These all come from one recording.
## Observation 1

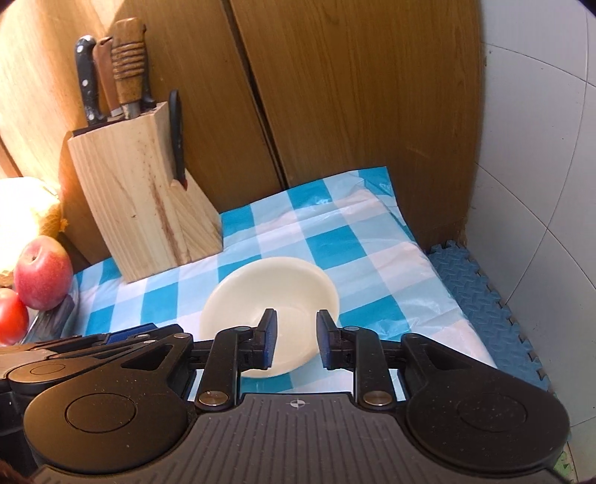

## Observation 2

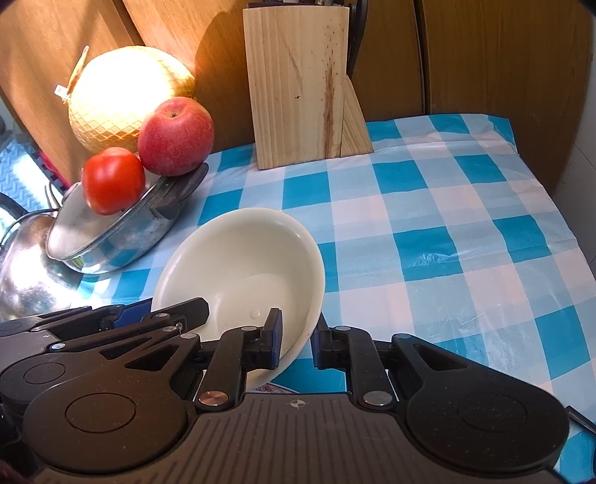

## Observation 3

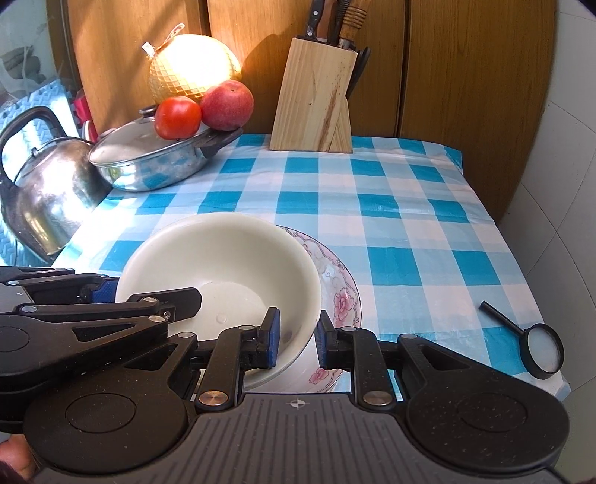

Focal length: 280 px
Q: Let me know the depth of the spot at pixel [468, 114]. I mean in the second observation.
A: ~33.7 cm.
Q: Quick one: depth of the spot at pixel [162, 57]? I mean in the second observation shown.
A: ~23.7 cm.
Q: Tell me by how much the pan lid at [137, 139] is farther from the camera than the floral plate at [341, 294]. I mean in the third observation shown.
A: ~14.3 cm.
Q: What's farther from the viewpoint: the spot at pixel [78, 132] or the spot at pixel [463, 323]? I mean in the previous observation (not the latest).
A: The spot at pixel [78, 132].
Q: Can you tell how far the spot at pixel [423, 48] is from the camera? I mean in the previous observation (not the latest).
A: ~27.8 cm.
